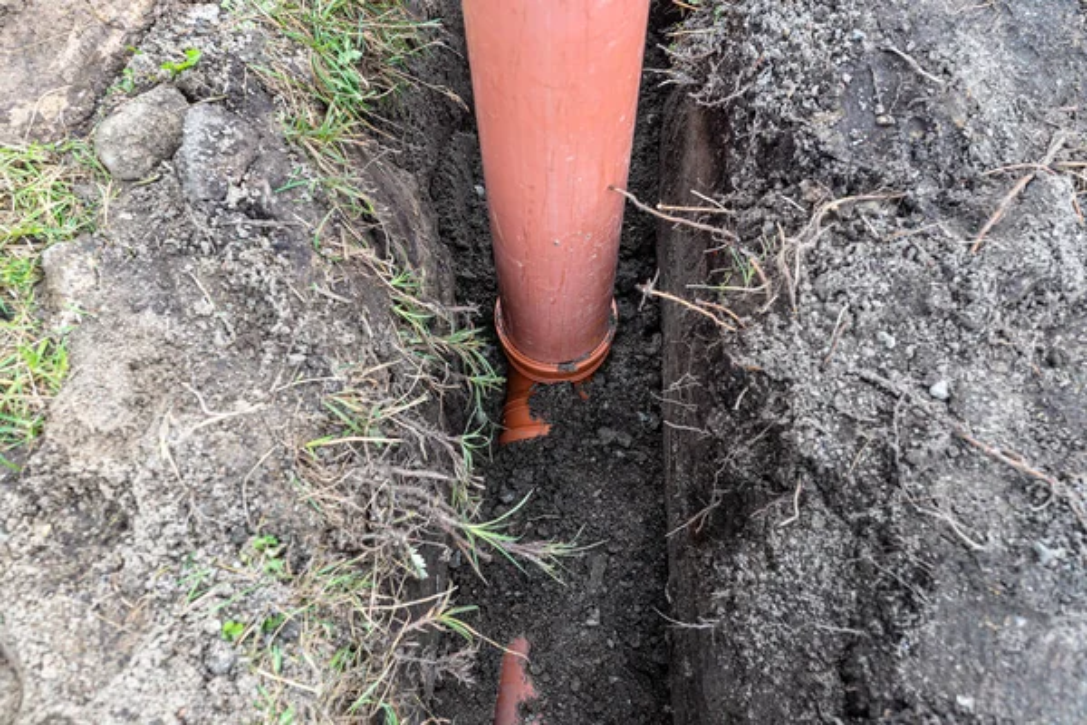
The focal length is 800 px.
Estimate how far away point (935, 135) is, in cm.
67.2
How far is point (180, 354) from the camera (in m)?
0.611
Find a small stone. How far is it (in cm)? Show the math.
Pixel: (142, 133)
Edge pixels: (107, 169), (180, 93)
Size in the image = sqrt((180 - 107)**2 + (169 - 93)**2) = 105 px
Physical size ~ 8.7 cm
Distance = focal length * physical size / size in the image = 800 * 8.7 / 105 = 66.3 cm
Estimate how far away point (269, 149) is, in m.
0.694
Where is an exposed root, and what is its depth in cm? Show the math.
Pixel: (812, 238)
Edge pixels: (781, 274), (877, 193)
Size in the image = sqrt((877 - 781)**2 + (274 - 193)**2) = 126 px
Physical size ~ 10.4 cm
Distance = focal length * physical size / size in the image = 800 * 10.4 / 126 = 66.0 cm
